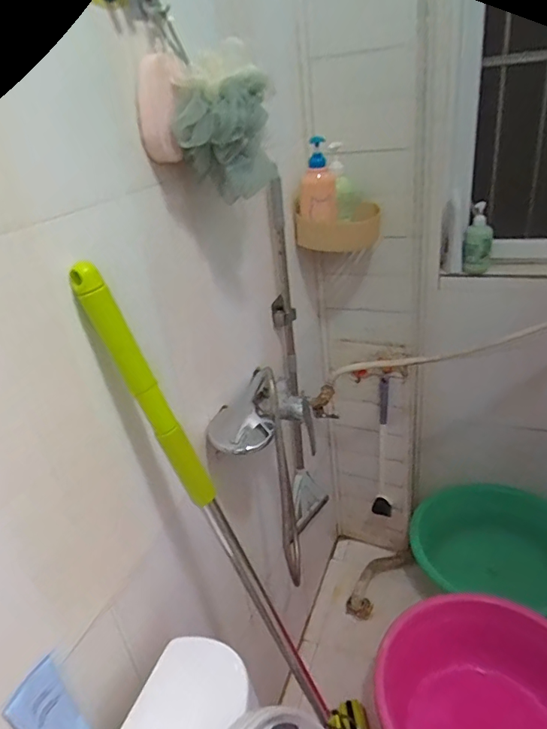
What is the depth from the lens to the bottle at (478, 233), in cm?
132.6
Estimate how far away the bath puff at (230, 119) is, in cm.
63.1
